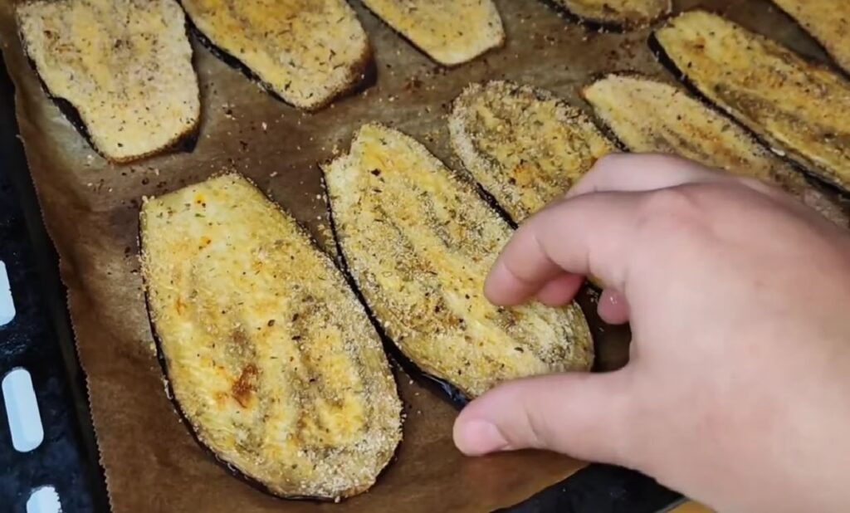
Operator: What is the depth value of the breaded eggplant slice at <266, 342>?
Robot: About 53.5 cm
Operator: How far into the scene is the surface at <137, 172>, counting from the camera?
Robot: About 58.7 cm
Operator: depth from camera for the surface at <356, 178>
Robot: About 58.3 cm
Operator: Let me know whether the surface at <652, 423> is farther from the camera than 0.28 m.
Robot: Yes
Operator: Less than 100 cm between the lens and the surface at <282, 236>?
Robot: Yes
